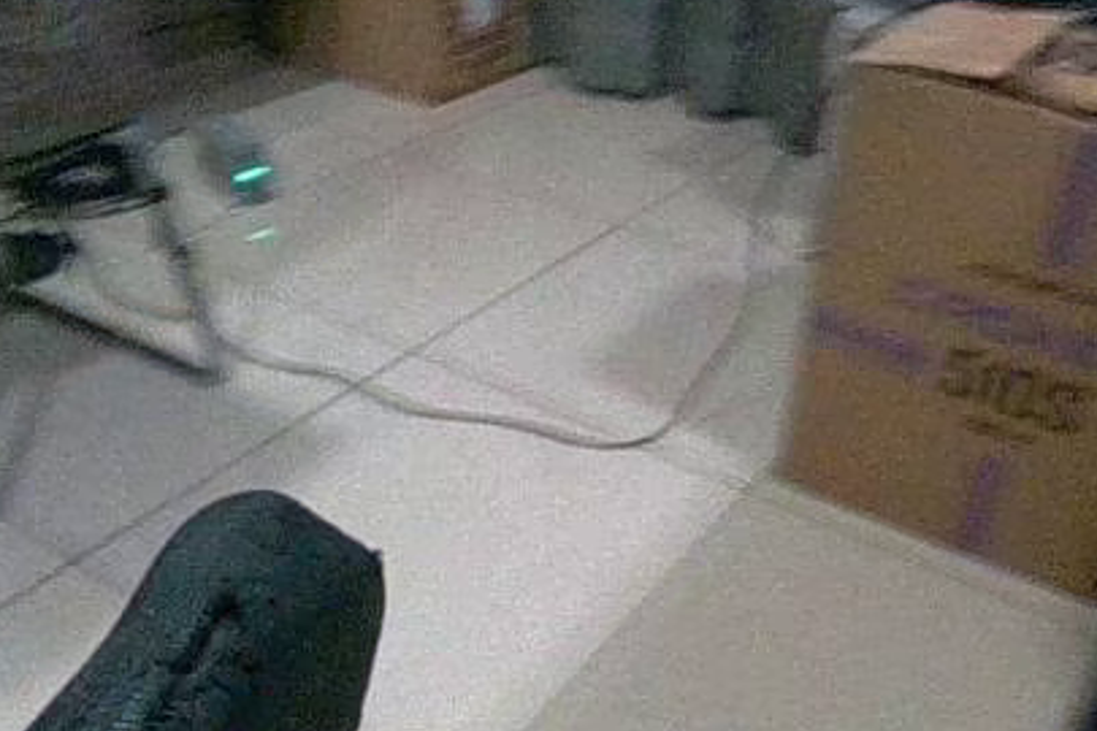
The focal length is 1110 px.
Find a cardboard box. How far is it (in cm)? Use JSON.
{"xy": [1022, 369], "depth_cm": 107.3}
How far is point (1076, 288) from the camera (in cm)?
100.2
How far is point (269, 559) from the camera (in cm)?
8.3
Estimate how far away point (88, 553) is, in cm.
119.4
